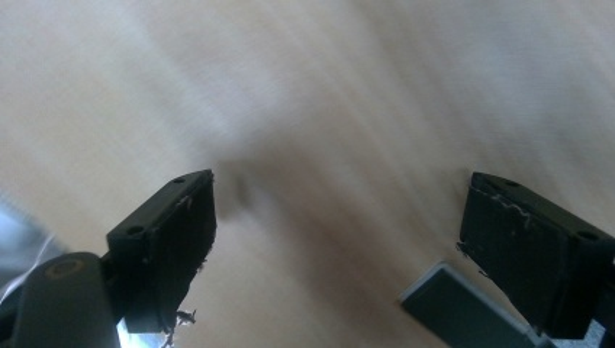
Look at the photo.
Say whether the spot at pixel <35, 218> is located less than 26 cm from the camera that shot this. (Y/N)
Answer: Y.
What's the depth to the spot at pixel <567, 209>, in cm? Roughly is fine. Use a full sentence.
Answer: The estimated depth of the spot at pixel <567, 209> from the camera is 10 cm.
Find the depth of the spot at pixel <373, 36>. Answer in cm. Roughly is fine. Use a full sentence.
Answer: The spot at pixel <373, 36> appears at a camera distance of 9 cm.
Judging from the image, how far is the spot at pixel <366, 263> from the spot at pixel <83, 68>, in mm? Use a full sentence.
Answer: Measured point to point, the spot at pixel <366, 263> and the spot at pixel <83, 68> are 114 mm apart.
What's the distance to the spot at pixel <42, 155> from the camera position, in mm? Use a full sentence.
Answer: Relative to the camera, the spot at pixel <42, 155> sits at a depth of 110 mm.
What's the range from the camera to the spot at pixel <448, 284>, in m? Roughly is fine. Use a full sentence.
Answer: The spot at pixel <448, 284> is at a depth of 0.11 m.
